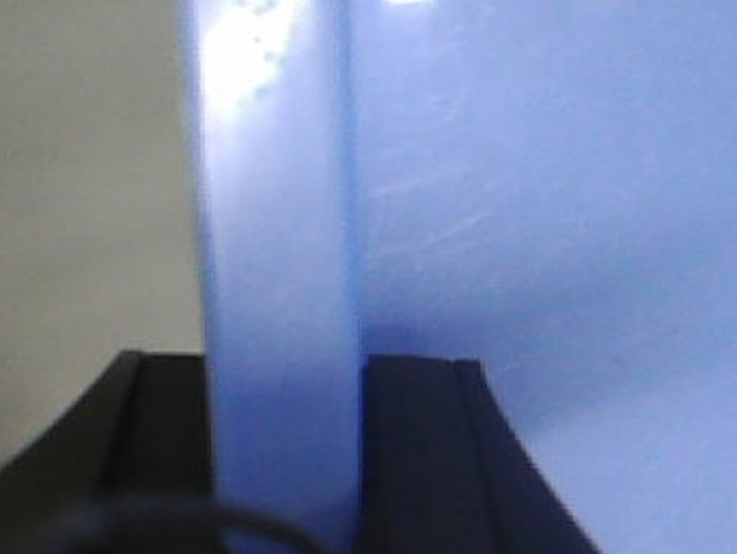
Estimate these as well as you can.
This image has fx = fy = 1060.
What's the range from the camera to the blue tray near (645, 164)? Tell me briefly.
The depth of the blue tray near (645, 164) is 139 millimetres.
Work out how far pixel (259, 350) is from the camera's viewpoint. Tell me briefly.
The photo places pixel (259, 350) at a depth of 88 millimetres.
Length of the straight line joining pixel (141, 421) and the blue tray near (645, 164)? Tell me briefly.
Straight-line distance, pixel (141, 421) to the blue tray near (645, 164): 75 millimetres.
How far is pixel (227, 52) from where the picture was taken? Tell me briefly.
Pixel (227, 52) appears at a camera distance of 80 millimetres.
